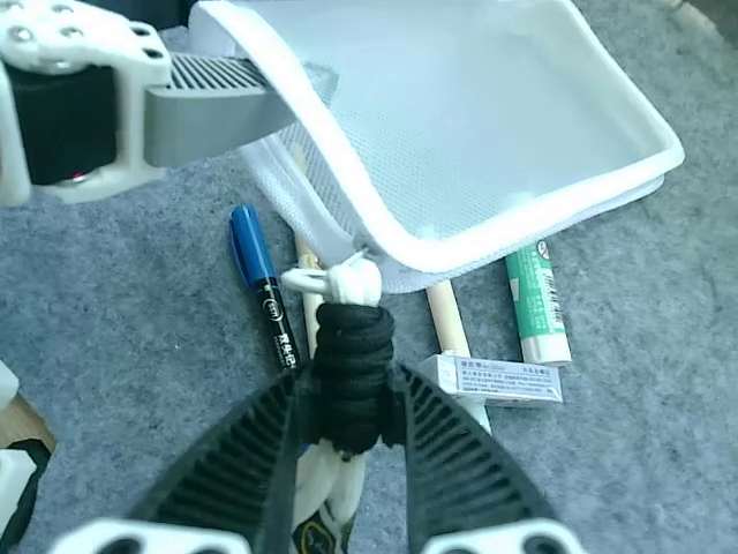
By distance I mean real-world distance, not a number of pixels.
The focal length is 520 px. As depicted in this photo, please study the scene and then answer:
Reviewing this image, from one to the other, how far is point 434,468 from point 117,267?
0.675 feet

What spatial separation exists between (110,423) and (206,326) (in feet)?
0.180

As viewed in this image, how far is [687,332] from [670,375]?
0.023 meters

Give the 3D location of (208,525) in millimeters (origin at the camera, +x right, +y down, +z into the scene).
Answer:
(-26, 37, 78)

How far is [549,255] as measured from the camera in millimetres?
255

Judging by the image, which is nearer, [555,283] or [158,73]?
[158,73]

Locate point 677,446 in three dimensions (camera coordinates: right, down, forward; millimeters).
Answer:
(129, 74, 229)

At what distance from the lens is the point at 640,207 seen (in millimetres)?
264

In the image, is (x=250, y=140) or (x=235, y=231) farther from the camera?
(x=235, y=231)

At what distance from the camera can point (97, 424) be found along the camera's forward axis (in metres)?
0.218

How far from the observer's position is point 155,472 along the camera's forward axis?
0.213 metres

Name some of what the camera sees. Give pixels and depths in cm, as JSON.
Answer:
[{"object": "white eraser", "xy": [496, 380], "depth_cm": 21.0}, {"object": "blue-capped marker", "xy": [262, 289], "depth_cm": 23.5}, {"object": "pencil", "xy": [446, 319], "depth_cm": 23.1}, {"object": "green stick", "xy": [535, 300], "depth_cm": 22.9}]

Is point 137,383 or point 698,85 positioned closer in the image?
point 137,383

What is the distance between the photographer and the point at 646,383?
0.779 feet

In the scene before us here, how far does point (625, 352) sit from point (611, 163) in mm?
96

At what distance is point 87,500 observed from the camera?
0.208 meters

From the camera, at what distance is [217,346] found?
0.233m

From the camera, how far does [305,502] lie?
0.123 metres
